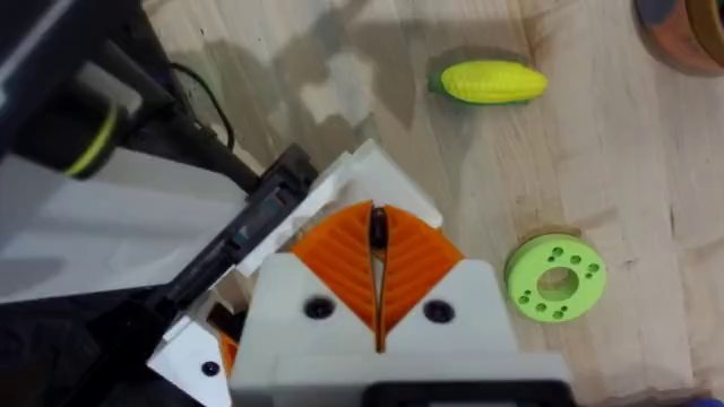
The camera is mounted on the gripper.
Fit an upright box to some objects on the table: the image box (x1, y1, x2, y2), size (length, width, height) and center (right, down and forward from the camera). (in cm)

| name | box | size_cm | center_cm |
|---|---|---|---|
| green round disc | [506, 234, 606, 322] | [8.6, 8.1, 2.0] | [17.4, 6.6, 37.9] |

